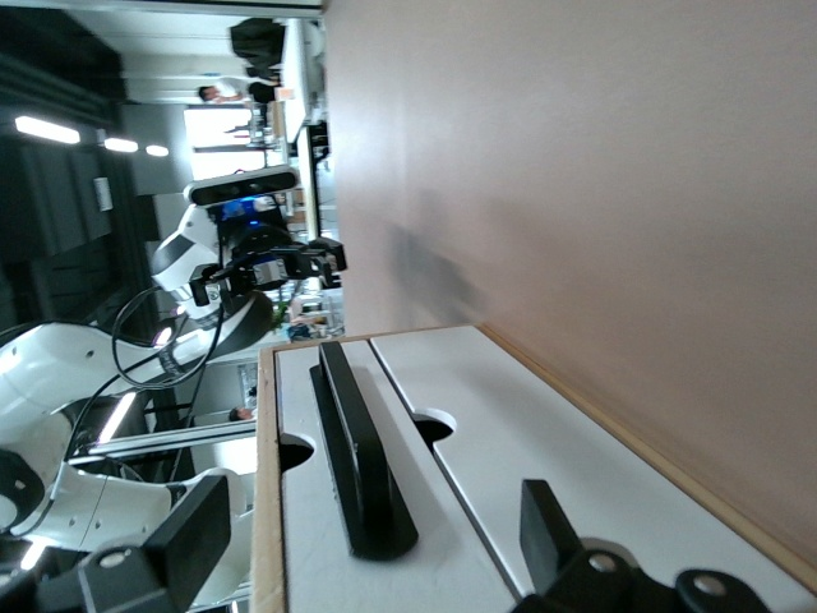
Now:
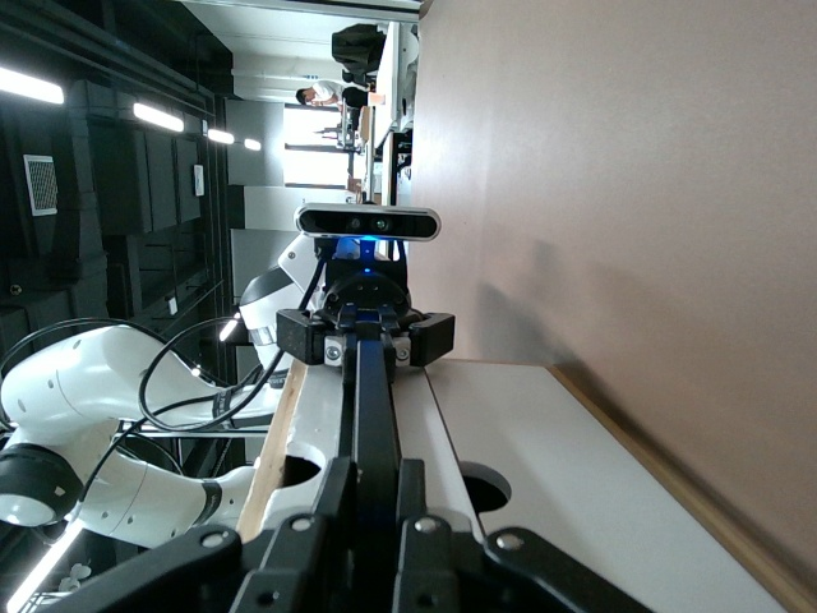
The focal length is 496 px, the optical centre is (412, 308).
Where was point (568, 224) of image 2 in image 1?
[479, 198]
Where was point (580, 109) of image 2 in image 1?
[477, 100]
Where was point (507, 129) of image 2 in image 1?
[418, 120]
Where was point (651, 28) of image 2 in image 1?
[522, 35]
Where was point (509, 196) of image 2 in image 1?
[428, 179]
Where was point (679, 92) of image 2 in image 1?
[547, 86]
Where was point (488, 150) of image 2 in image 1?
[403, 139]
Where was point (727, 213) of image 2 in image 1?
[588, 178]
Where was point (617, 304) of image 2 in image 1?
[524, 259]
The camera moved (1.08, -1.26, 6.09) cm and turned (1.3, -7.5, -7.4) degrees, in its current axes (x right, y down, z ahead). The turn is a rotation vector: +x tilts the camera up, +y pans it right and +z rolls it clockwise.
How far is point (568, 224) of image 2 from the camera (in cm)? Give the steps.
Same point in image 1: (479, 198)
Lens distortion: small
Without the rotation = (479, 198) rotated by (-1.3, 7.5, 7.4) degrees = (559, 221)
Parallax in x = 559 - 568 = -9 px, too small to triangulate
Estimated depth: about 39.1 cm
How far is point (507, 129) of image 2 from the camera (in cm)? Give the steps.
Same point in image 1: (418, 120)
Lens distortion: small
Without the rotation = (418, 120) rotated by (-1.3, 7.5, 7.4) degrees = (507, 137)
Parallax in y = 137 - 129 = 8 px, too small to triangulate
Estimated depth: about 54.9 cm
